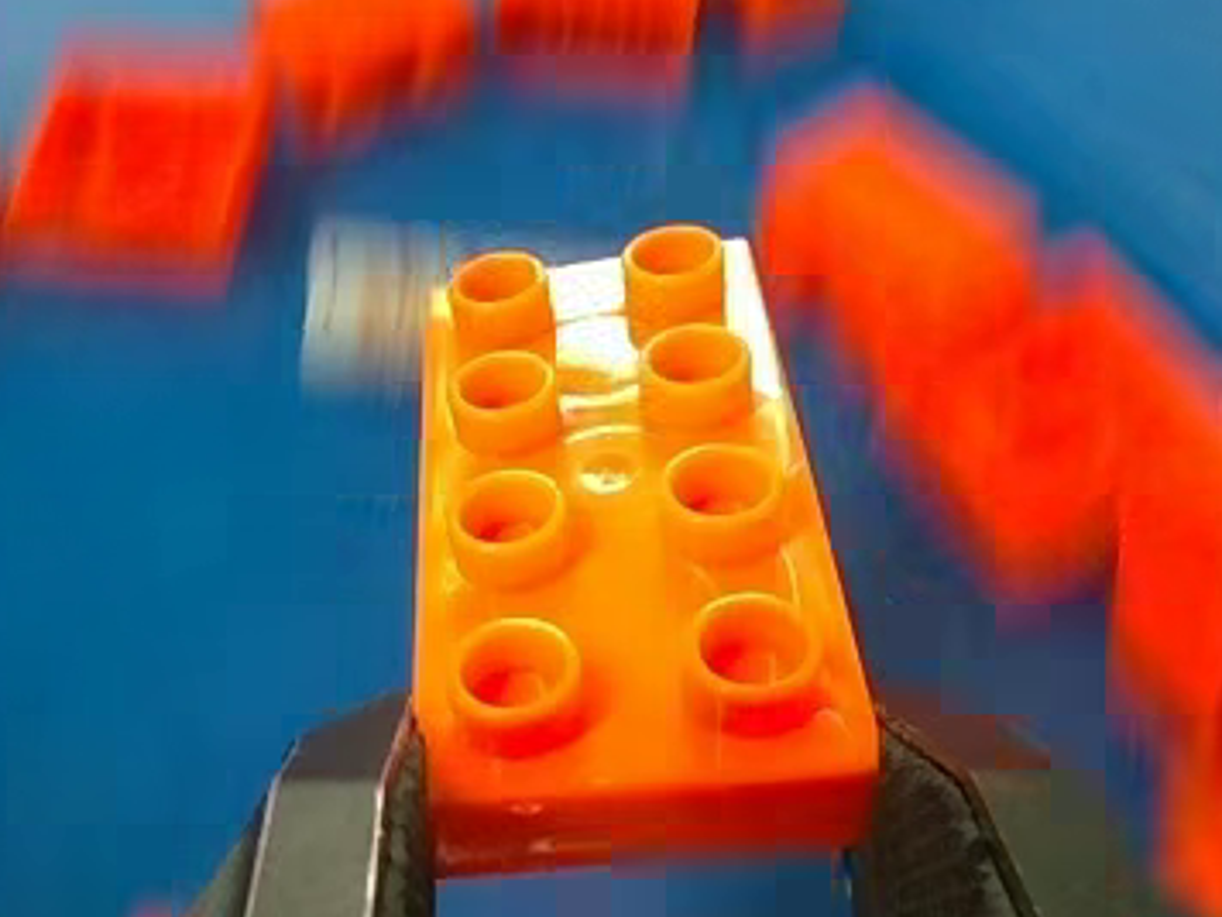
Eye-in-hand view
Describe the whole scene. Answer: A gripper with two dark jaws holds an orange toy building brick with round hollow studs on top. Behind it is a blue surface with several blurry orange-red blocks around the top and right. A small blurry whitish object is also visible just to the left of the held brick.
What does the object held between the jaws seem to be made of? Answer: Shiny plastic
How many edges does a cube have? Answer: Twelve edges
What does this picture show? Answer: It shows a gripper holding a toy building brick above a blue surface, with more blocks blurred in the background.
How wide is the orange block at [626, 540] where the fingers would close on it? Answer: About 30mm
